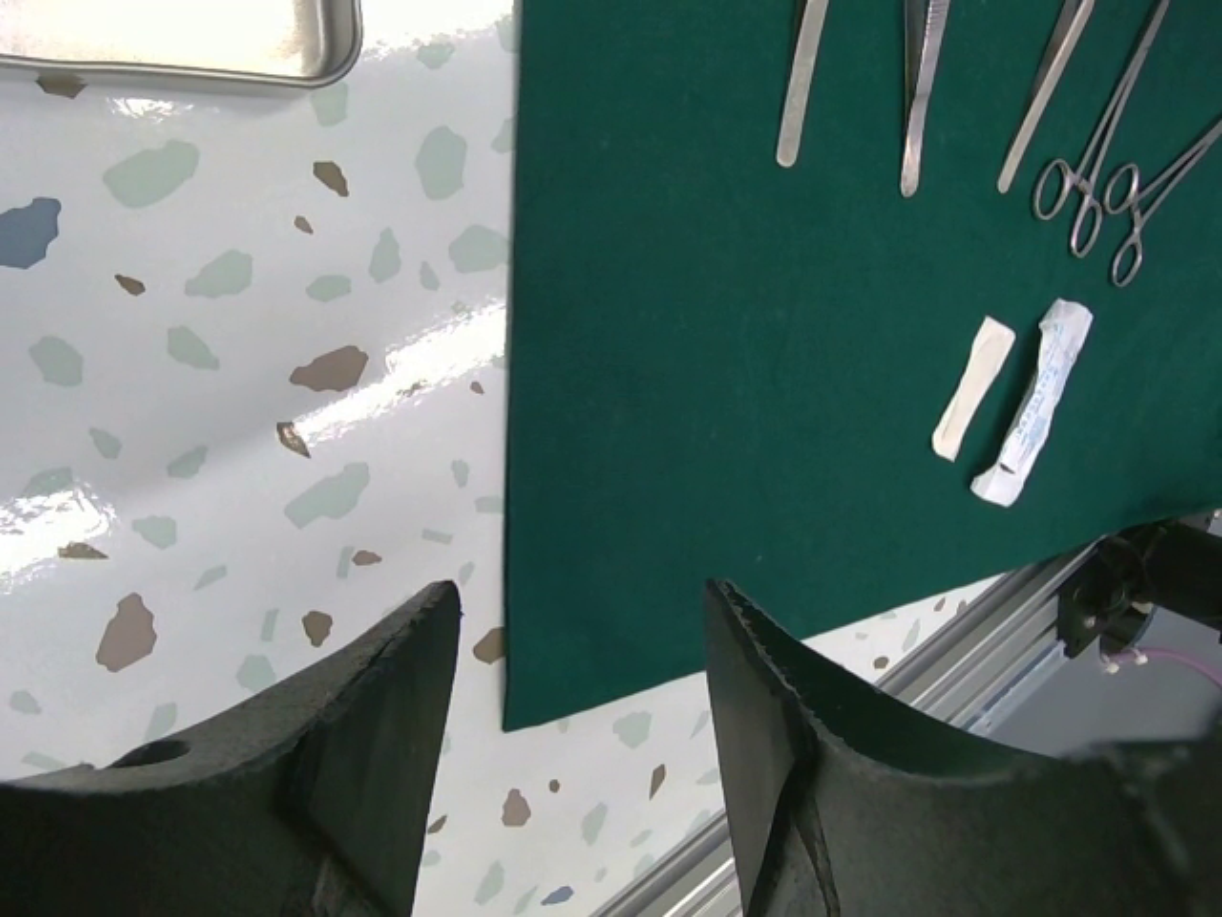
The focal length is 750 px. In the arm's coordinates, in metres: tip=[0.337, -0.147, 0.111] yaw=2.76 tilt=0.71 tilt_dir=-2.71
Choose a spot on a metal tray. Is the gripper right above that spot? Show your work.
Metal tray: pixel (273, 42)
Where the gripper would land: (428, 449)
Error right in the picture ~ -0.030 m
Error up in the picture ~ 0.107 m
Picture right, in the arm's axes = (cos(yaw), sin(yaw)) = (cos(2.76), sin(2.76)) = (-0.928, 0.372)
Picture up, in the arm's axes = (-sin(yaw), cos(yaw)) = (-0.372, -0.928)
Move = error right * picture right + error up * picture up = -0.030 * (-0.928, 0.372) + 0.107 * (-0.372, -0.928) = (-0.012, -0.110) m
New position = tip + move = (0.337, -0.147) + (-0.012, -0.110) = (0.325, -0.257) m
Length of the move = sqrt((-0.012)**2 + (-0.110)**2) = 0.111 m
Lined up (within 0.02 m)? 0.111 >= 0.02, so no
